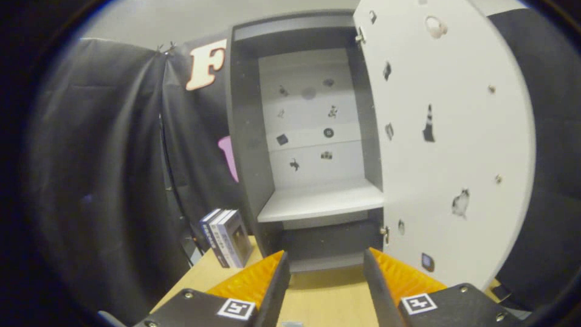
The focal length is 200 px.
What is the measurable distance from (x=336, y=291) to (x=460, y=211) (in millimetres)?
523

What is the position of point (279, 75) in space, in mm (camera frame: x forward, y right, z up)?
(713, -55, 396)

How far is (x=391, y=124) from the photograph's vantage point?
0.350 meters

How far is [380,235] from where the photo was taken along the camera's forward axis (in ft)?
1.917

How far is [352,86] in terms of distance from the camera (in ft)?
2.220

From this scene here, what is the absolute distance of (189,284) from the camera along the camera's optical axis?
608 mm

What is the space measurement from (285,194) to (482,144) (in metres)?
0.612

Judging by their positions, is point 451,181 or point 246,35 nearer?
point 451,181

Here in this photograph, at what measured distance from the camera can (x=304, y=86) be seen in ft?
2.317

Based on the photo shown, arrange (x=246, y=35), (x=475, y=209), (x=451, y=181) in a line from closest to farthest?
(x=475, y=209) → (x=451, y=181) → (x=246, y=35)

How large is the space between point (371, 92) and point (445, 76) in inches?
13.22

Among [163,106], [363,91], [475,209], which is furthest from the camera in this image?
[163,106]

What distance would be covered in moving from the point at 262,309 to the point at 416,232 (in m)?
0.325

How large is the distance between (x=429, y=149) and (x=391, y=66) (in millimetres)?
196

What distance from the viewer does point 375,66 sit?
0.367 metres

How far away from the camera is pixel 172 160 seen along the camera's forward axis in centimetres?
94.8

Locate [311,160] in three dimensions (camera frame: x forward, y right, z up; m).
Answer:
(0.734, 0.077, 0.014)

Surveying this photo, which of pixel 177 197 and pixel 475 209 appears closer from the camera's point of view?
pixel 475 209

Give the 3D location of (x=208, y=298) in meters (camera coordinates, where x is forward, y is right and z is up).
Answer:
(0.069, -0.044, -0.072)

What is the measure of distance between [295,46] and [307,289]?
3.174 feet

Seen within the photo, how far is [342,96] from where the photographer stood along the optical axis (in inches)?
27.19

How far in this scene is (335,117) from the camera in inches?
27.69

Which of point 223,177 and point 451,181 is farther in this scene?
point 223,177
